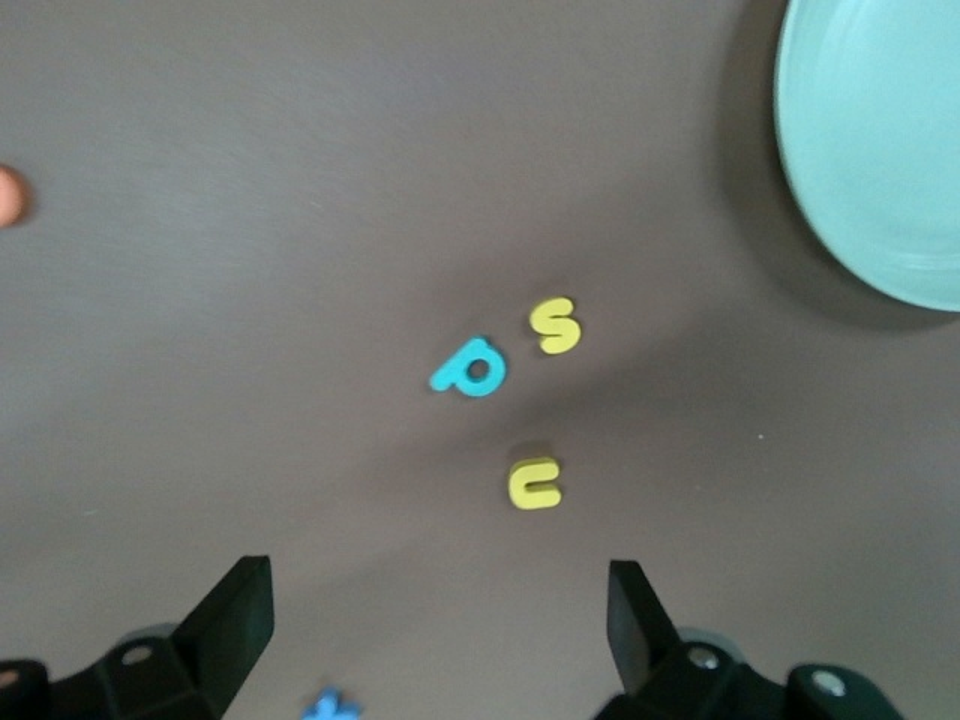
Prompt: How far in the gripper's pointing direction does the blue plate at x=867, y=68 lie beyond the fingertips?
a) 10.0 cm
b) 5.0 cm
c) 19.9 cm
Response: a

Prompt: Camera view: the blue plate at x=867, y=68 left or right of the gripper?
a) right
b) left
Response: a

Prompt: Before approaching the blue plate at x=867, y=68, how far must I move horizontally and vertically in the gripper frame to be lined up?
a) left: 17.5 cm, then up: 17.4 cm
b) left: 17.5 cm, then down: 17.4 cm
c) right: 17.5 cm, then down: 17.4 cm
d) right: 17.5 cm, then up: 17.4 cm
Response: d

